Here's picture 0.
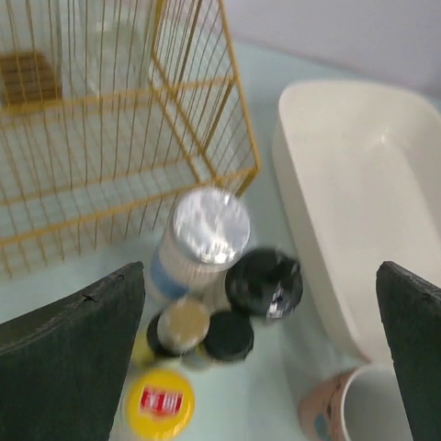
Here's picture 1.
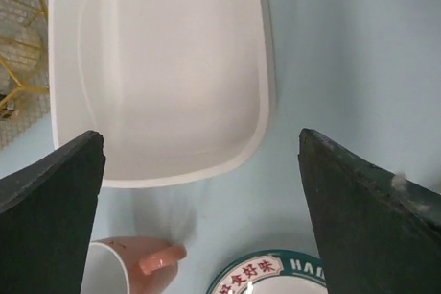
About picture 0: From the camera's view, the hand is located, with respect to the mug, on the left.
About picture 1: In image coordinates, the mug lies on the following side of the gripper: left.
